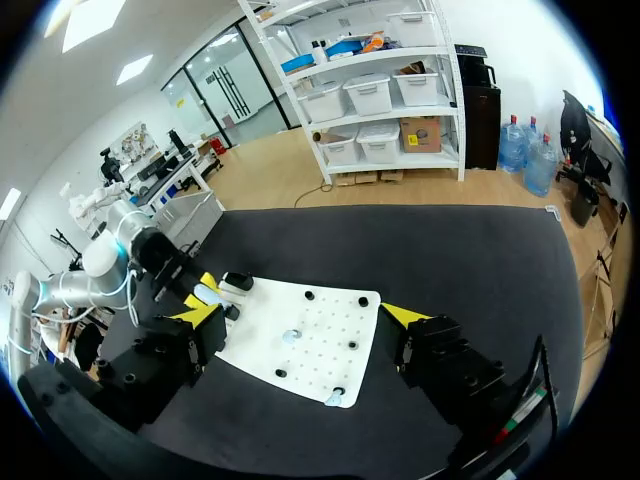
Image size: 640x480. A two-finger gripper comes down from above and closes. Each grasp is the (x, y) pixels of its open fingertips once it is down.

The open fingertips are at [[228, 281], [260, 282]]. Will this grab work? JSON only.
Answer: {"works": true}

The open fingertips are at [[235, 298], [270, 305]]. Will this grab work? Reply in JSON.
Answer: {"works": false, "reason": "misses"}

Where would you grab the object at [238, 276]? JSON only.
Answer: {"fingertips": [[246, 268], [250, 300]]}

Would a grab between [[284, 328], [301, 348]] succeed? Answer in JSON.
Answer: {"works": true}

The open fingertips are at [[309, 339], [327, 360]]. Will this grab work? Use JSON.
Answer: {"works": false, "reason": "misses"}

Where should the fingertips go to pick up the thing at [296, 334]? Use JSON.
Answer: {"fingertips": [[285, 328], [301, 347]]}

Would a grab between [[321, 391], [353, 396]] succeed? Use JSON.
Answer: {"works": true}

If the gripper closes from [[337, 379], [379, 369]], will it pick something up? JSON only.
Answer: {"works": false, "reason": "misses"}

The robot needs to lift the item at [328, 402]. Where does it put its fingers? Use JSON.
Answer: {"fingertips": [[323, 392], [351, 399]]}

